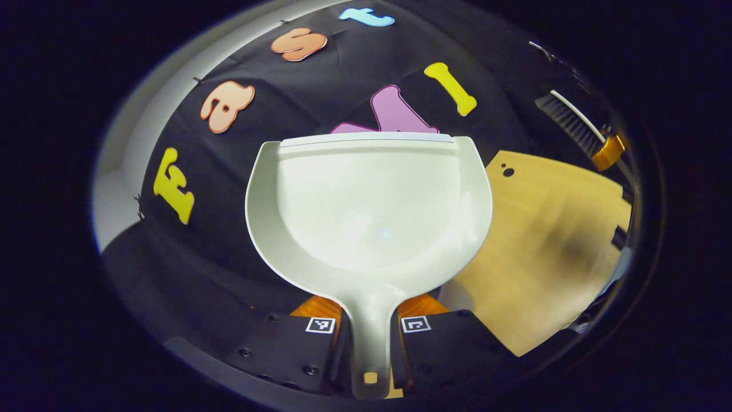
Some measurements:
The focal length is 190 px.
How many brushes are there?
There is one brush.
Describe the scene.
A robot gripper with black-and-white markers on its fingers holds a whitish dustpan by its handle. Colourful letter shapes lie on black fabric beyond and to the left of it. On the right are a tan board and a dark-bristled brush.
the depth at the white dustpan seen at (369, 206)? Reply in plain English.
The white dustpan seen at (369, 206) sits about 13.8 cm away.
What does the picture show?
A gripper holds a pale dustpan above a black surface with colourful letters, a brush and a tan board on it.
